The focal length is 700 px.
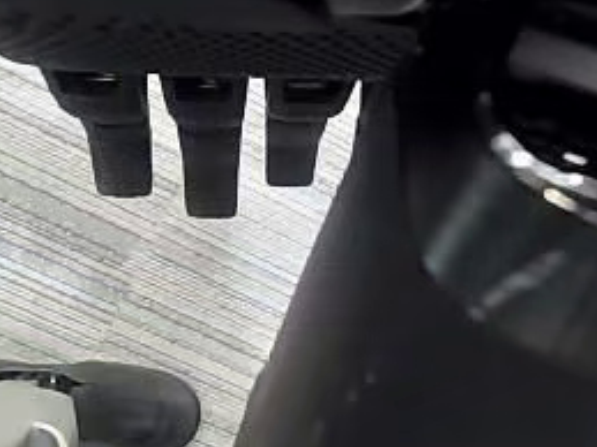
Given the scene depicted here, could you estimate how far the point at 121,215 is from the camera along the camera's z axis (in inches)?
21.52

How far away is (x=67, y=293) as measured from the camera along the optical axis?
0.529m

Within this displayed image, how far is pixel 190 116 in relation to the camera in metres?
0.142

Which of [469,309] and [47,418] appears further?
[47,418]

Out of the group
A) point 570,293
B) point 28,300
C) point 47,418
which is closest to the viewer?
point 570,293

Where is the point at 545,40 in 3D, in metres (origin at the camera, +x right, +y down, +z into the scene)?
(0.022, -0.016, 0.061)

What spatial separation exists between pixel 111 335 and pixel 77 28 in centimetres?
49.0

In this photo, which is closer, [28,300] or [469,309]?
[469,309]

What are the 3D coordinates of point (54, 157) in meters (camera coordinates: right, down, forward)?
(-0.188, -0.051, 0.536)

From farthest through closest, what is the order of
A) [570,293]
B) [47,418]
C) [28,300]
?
[28,300] → [47,418] → [570,293]

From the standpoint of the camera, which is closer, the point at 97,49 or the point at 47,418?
the point at 97,49

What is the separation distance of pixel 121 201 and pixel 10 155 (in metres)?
0.088

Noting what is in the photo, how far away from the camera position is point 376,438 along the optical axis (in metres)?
0.073

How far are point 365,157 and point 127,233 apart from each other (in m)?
0.494

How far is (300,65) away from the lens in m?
0.080

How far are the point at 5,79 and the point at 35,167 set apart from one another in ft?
0.234

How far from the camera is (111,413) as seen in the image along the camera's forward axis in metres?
0.515

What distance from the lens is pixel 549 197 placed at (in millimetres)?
58

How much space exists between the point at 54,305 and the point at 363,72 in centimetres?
49.1

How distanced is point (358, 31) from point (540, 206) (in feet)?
0.080

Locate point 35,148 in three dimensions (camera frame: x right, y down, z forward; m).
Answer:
(-0.201, -0.057, 0.532)

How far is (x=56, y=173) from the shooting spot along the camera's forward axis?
53.5cm

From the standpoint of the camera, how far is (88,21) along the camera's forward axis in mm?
70
